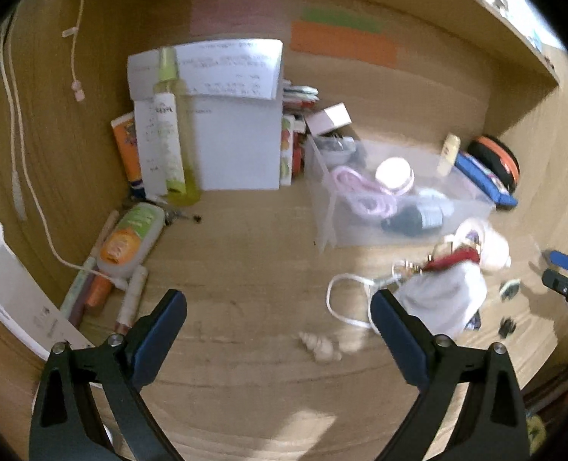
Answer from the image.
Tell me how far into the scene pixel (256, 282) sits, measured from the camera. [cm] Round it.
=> approximately 22 cm
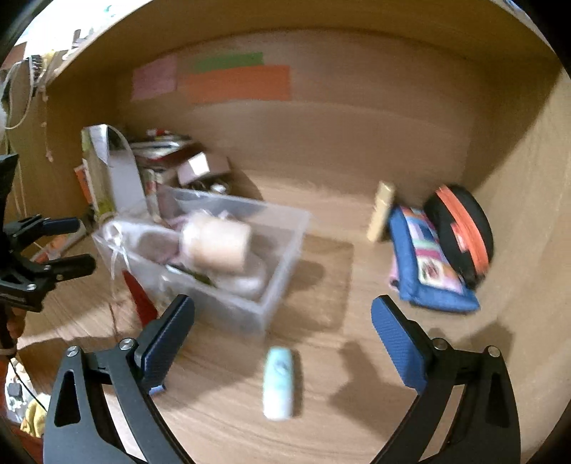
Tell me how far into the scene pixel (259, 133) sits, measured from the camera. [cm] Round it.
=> approximately 35 cm
